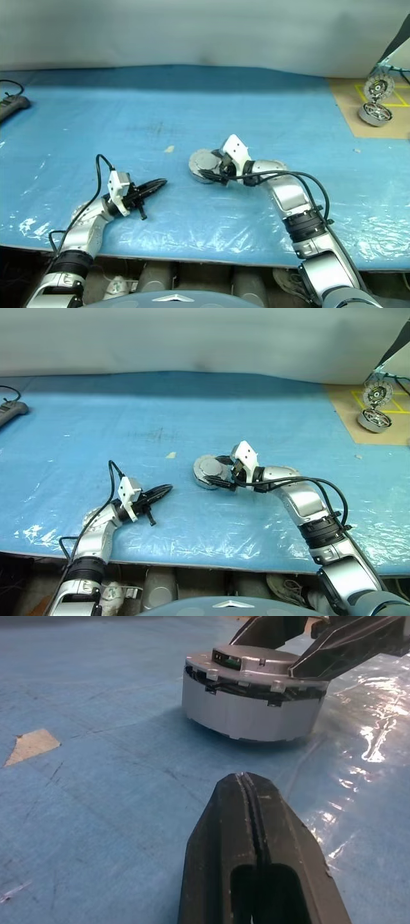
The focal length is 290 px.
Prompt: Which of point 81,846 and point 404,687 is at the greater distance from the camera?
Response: Point 404,687

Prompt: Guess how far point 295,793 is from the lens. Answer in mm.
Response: Around 150 millimetres

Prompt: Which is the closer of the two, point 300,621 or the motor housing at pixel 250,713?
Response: The motor housing at pixel 250,713

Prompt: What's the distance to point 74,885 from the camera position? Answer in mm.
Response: Around 96 millimetres

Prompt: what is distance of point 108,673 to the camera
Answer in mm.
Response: Around 260 millimetres

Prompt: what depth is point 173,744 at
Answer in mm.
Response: Around 172 millimetres

